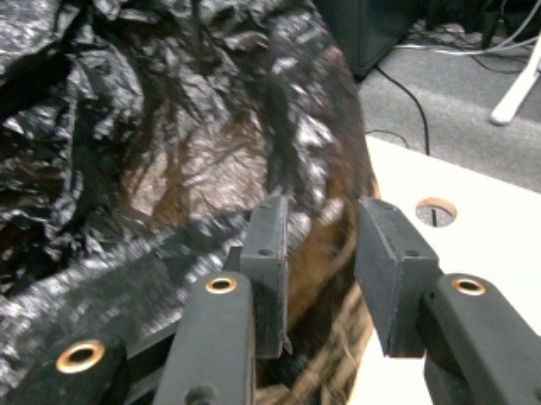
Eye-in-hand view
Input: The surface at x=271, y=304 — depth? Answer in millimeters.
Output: 77 mm
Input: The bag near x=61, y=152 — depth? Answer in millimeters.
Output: 254 mm
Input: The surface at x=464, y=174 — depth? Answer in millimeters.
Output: 462 mm
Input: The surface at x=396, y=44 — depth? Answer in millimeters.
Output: 1857 mm
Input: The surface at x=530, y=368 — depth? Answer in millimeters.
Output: 49 mm
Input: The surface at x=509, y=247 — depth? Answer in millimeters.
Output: 384 mm
